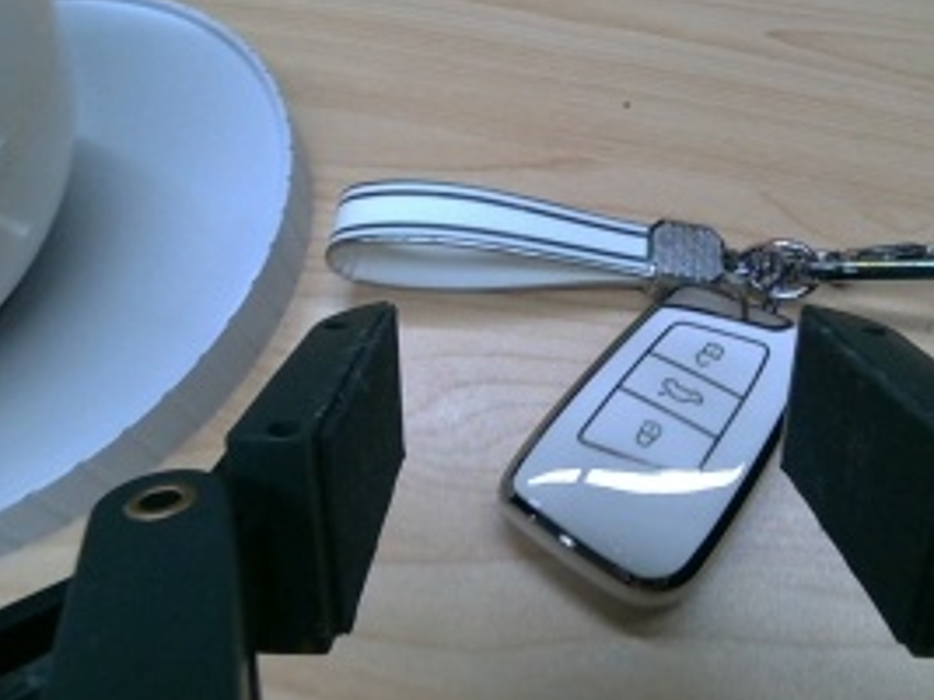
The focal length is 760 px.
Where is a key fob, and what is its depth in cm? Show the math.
Location: (641, 463)
Endpoints: (585, 375), (747, 491)
Apparent size = √((747 − 585)² + (491 − 375)²) = 199 px
True size ≈ 3.7 cm
Distance = focal length × true size ÷ apparent size = 760 × 3.7 ÷ 199 = 14.1 cm
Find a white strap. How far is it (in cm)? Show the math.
Location: (428, 236)
Endpoints: (334, 236), (648, 236)
Apparent size = 648 − 334 = 314 px
True size ≈ 7.0 cm
Distance = focal length × true size ÷ apparent size = 760 × 7.0 ÷ 314 = 16.9 cm
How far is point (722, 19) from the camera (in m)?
0.23
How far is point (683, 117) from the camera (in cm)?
20.6
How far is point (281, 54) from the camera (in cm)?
22.3
